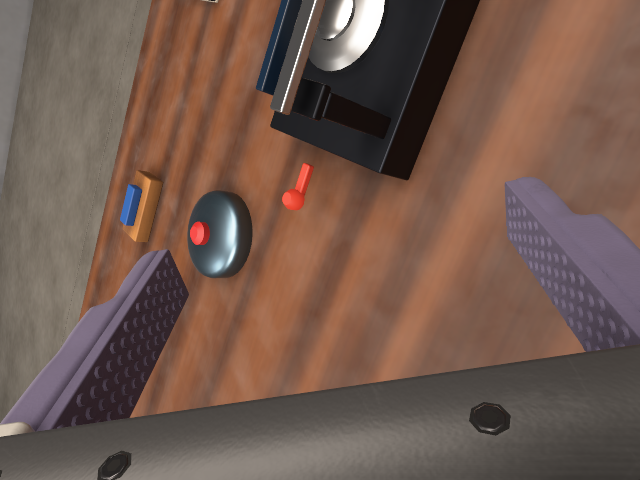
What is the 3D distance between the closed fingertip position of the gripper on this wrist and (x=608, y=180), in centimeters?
24.0

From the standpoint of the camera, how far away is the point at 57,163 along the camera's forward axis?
11.249 ft

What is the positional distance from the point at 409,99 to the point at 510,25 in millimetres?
93

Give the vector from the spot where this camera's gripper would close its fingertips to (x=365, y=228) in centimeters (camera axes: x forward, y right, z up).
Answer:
(27.8, 3.8, 1.2)

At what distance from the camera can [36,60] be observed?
3874mm

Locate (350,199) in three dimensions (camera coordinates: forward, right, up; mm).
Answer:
(444, 30, 39)

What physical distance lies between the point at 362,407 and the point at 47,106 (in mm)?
4325

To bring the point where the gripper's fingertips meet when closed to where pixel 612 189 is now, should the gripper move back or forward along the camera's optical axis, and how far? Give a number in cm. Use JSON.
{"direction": "forward", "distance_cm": 14.5}

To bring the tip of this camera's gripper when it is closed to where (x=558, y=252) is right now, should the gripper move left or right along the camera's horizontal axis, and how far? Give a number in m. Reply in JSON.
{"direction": "right", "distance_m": 0.051}

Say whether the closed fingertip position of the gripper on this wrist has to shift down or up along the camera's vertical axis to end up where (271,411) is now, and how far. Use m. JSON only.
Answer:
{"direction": "down", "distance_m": 0.024}

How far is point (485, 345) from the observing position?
35.0cm

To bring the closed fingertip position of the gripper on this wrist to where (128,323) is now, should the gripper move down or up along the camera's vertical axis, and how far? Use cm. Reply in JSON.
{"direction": "down", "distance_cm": 2.2}

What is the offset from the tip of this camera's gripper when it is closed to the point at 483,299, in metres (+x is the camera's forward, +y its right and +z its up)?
(0.200, 0.122, -0.045)

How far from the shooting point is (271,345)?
0.511 m

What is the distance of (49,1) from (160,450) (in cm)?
468.2

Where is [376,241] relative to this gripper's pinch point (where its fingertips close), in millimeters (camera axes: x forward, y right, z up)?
(269, 48, -1)

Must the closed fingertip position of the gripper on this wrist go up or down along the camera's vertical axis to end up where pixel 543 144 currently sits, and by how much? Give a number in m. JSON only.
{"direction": "up", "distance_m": 0.069}

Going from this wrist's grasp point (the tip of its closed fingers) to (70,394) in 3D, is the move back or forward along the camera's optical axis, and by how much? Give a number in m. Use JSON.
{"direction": "back", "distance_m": 0.053}

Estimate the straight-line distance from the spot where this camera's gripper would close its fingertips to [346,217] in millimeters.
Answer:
296

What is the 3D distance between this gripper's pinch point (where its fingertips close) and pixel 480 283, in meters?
0.237
